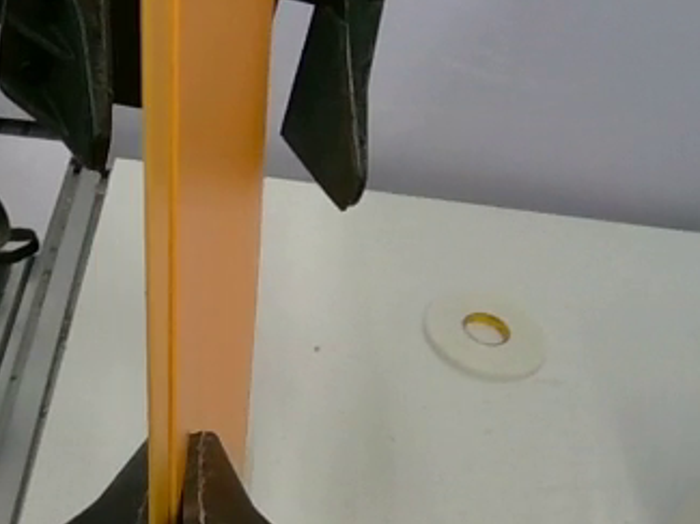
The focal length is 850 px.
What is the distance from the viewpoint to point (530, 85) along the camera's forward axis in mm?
901

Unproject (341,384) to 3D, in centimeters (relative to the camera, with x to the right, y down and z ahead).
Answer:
(-0.7, 10.1, 69.2)

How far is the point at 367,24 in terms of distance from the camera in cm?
31.4

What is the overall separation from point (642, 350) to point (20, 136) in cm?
65.4

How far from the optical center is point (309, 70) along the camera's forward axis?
319 mm

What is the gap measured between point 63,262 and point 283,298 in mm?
202

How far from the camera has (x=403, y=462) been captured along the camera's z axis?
0.64 meters

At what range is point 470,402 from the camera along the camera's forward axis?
709mm

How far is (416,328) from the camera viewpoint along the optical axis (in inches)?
30.15

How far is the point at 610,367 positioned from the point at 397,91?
342 mm

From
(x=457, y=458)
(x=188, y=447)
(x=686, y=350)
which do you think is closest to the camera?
(x=188, y=447)

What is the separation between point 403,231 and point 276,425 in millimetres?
302

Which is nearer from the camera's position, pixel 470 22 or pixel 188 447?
pixel 188 447

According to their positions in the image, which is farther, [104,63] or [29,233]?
[29,233]

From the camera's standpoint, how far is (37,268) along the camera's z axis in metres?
0.73

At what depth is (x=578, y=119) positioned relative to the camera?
3.051 feet

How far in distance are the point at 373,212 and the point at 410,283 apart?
11.1 cm

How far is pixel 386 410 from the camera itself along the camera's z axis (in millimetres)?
681

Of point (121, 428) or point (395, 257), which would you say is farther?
point (395, 257)

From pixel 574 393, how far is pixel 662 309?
17.6cm

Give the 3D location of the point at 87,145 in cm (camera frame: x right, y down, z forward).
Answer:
(-7.9, -3.5, 25.2)

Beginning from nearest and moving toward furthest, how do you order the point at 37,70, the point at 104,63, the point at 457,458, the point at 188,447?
the point at 188,447 → the point at 104,63 → the point at 37,70 → the point at 457,458

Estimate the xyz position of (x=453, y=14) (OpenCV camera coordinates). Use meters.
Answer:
(0.094, -0.232, 0.850)
